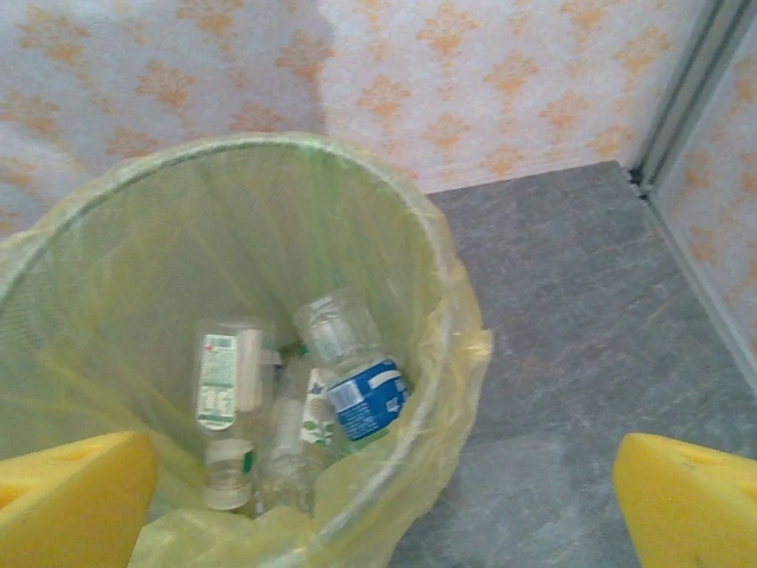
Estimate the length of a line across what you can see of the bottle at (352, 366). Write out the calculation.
Real span ~ 5.5 cm
Edge pixels: (325, 380), (384, 351)
Apparent span = sqrt((384 - 325)**2 + (380 - 351)**2) = 66 px
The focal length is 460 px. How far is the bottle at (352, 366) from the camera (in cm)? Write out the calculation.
Depth = focal length * real span / apparent span = 460 * 5.5 / 66 = 38.3 cm
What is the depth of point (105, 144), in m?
0.507
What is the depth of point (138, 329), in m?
0.351
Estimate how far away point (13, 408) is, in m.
0.251
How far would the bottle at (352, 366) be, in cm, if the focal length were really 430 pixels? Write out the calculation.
Depth = focal length * real span / apparent span = 430 * 5.5 / 66 = 35.8 cm
